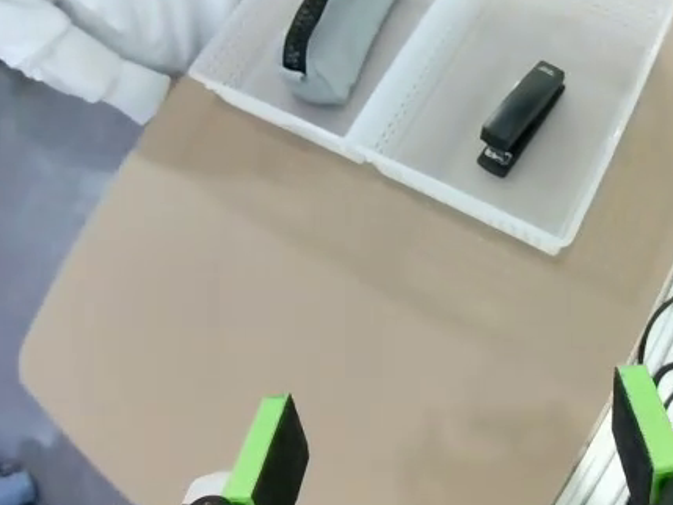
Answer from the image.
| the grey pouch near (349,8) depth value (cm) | 57.6 |
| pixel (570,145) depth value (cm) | 51.3 |
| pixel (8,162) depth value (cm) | 213.7 |
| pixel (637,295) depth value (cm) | 45.9 |
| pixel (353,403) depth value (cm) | 51.2 |
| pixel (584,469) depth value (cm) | 54.2 |
